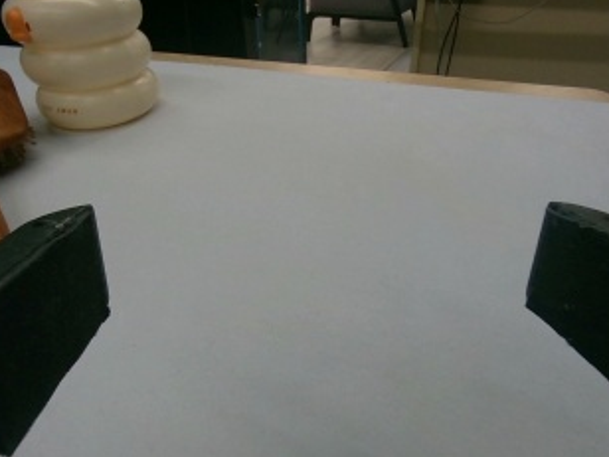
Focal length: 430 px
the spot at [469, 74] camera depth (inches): 57
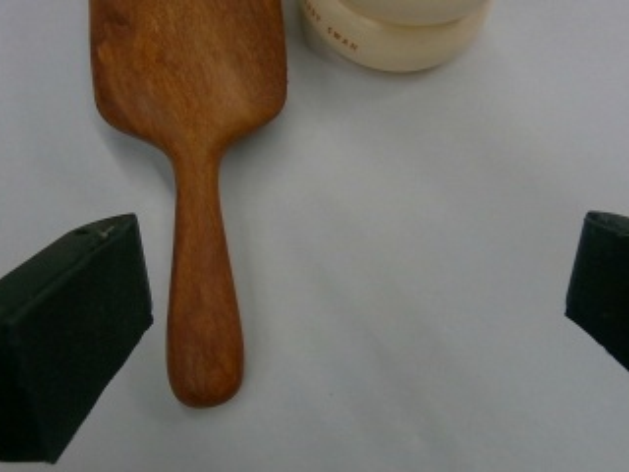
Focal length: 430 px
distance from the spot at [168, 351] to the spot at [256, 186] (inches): 3
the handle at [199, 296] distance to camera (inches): 7
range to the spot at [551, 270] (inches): 8
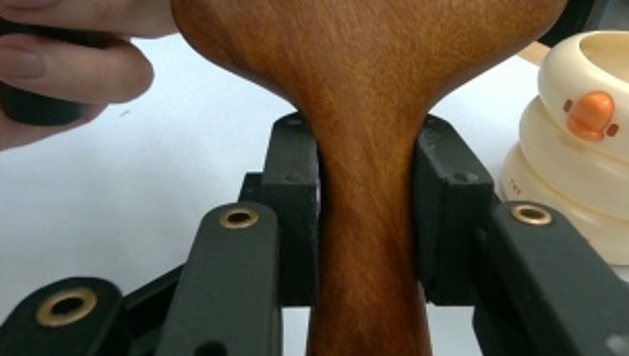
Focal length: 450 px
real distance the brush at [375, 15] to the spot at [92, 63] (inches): 4
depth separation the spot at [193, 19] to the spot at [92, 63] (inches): 2
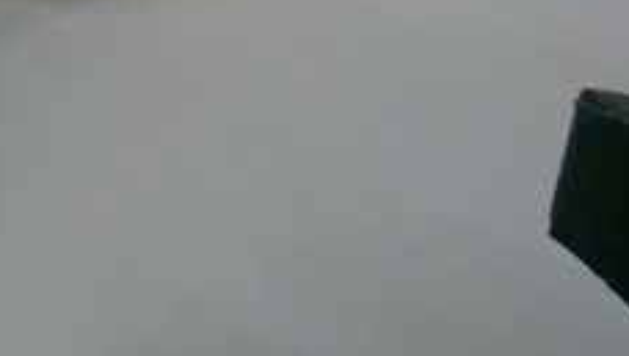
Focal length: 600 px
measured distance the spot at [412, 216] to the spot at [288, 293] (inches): 2
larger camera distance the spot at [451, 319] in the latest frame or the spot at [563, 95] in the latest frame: spot at [563, 95] in the latest frame
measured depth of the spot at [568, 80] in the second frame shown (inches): 9
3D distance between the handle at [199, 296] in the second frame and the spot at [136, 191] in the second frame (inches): 3
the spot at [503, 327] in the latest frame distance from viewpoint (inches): 7
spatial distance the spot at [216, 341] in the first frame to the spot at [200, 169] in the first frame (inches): 6
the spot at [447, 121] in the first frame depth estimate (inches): 13
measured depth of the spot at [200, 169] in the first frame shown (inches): 12
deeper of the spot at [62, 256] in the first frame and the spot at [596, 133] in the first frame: spot at [596, 133] in the first frame
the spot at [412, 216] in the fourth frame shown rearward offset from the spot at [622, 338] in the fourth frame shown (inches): 1
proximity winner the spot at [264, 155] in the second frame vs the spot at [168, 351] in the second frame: spot at [168, 351] in the second frame
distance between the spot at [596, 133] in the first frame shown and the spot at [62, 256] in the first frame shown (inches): 14
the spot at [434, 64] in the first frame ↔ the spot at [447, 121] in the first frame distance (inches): 51
